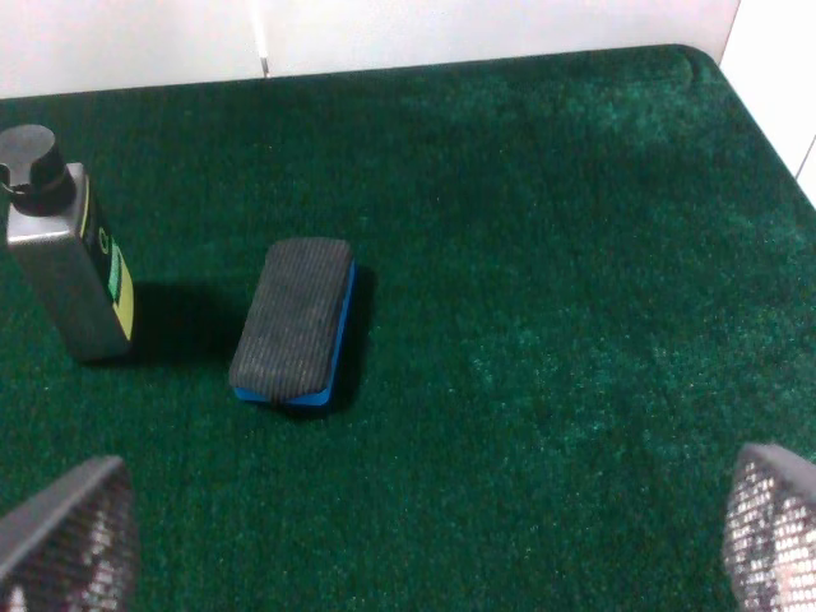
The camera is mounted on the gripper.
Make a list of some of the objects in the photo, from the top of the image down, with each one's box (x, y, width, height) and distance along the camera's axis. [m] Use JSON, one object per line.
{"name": "gray pump bottle", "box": [0, 125, 134, 237], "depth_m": 0.390}
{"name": "blue chalkboard eraser", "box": [229, 237, 127, 170], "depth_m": 0.430}

